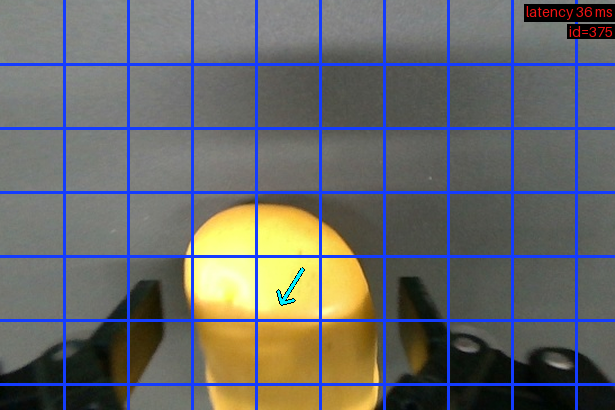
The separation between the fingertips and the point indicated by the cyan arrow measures 1.9 in.
